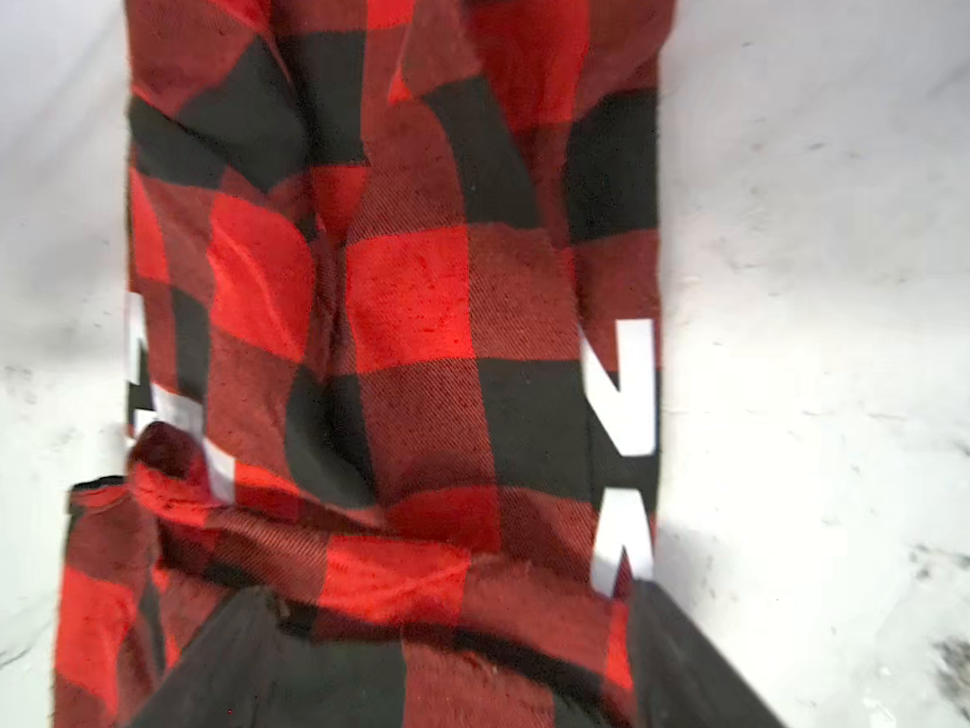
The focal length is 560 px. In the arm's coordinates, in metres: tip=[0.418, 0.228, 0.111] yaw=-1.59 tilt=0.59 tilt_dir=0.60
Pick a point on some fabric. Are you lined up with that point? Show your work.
Fabric: at (411, 375)
Going straight down, the gripper lands at: (530, 479)
Gap right in the image: about -0.035 m
Gap up in the image: about 0.028 m
Image right, in the arm's axes = (cos(yaw), sin(yaw)) = (cos(-1.59), sin(-1.59)) = (-0.019, -1.000)
Image up, in the arm's axes = (-sin(yaw), cos(yaw)) = (1.000, -0.019)
Move = gap right * image right + gap up * image up = -0.035 * (-0.019, -1.000) + 0.028 * (1.000, -0.019) = (0.029, 0.034) m
New position = tip + move = (0.418, 0.228) + (0.029, 0.034) = (0.447, 0.262) m
Length of the move = sqrt(0.029^2 + 0.034^2) = 0.045 m
Lined up (within 0.02 m)? 0.045 >= 0.02, so no
